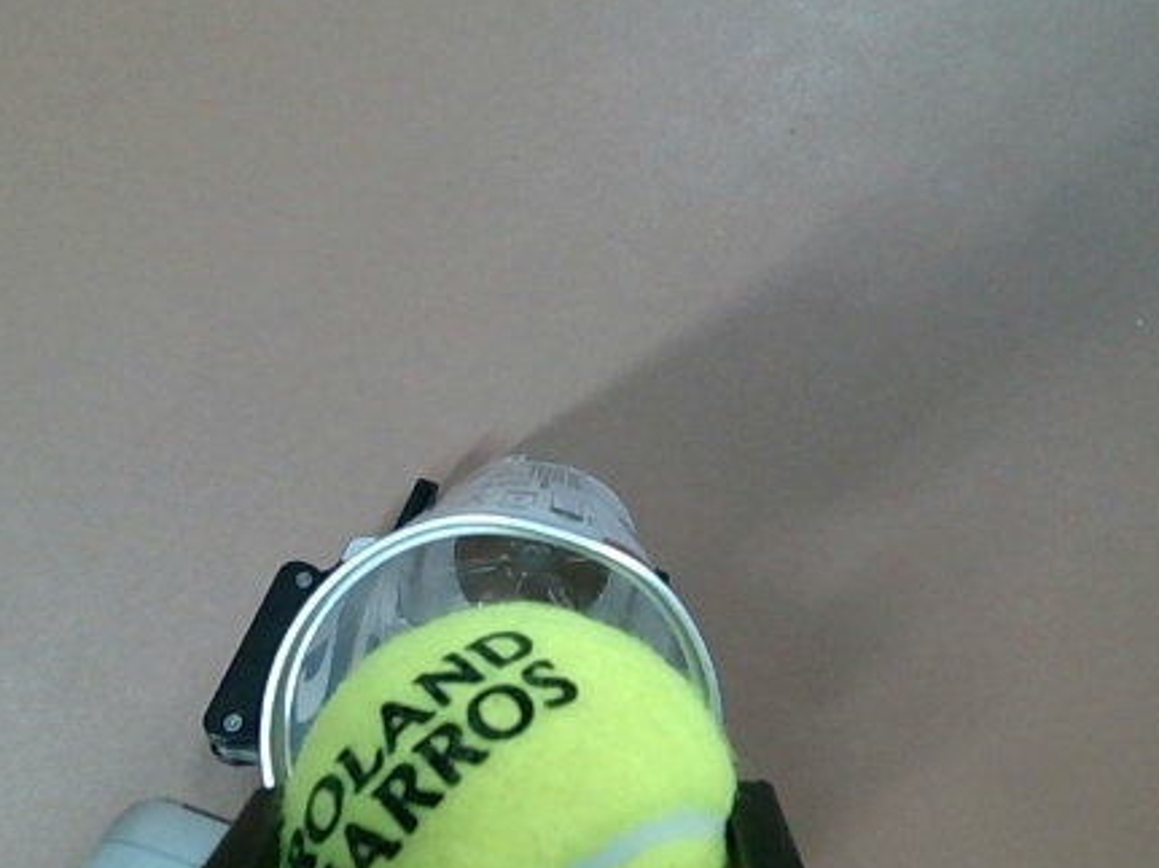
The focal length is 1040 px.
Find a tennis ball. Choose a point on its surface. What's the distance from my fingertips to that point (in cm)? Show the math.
Where the fingertips would meet: pixel (513, 826), depth ≈ 16.4 cm
Tennis ball: pixel (506, 799), depth ≈ 12.0 cm
Forward = object depth - fingertip depth = 12.0 - 16.4 = -4.4 cm
Right of the fingertips ≈ 0.2 cm
Down from the fingertips ≈ -1.9 cm
Straight-line distance = √(forward² + right² + down²) = √((-4.4)² + 0.2² + (-1.9)²) = 4.8 cm
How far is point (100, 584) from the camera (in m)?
0.37
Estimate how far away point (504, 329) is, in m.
0.36
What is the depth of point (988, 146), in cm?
36.1
